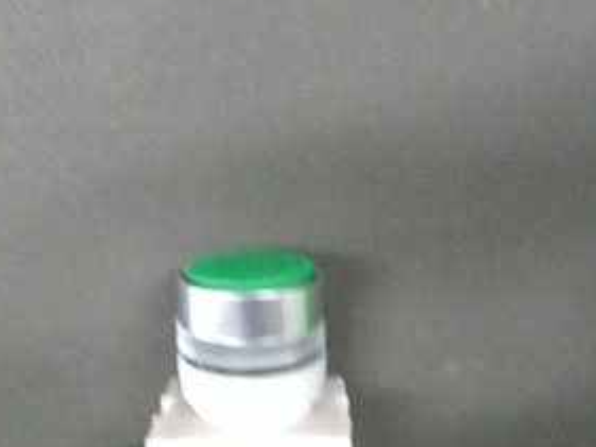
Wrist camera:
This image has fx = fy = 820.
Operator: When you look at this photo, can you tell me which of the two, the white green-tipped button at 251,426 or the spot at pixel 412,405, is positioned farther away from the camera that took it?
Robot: the spot at pixel 412,405
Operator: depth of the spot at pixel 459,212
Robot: 165 mm
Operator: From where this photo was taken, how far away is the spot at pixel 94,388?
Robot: 173 mm
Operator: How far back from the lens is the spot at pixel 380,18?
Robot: 157 mm
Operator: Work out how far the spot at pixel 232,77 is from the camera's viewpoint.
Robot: 160 mm
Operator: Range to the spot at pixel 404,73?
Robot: 159 mm
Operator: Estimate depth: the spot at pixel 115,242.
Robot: 167 mm
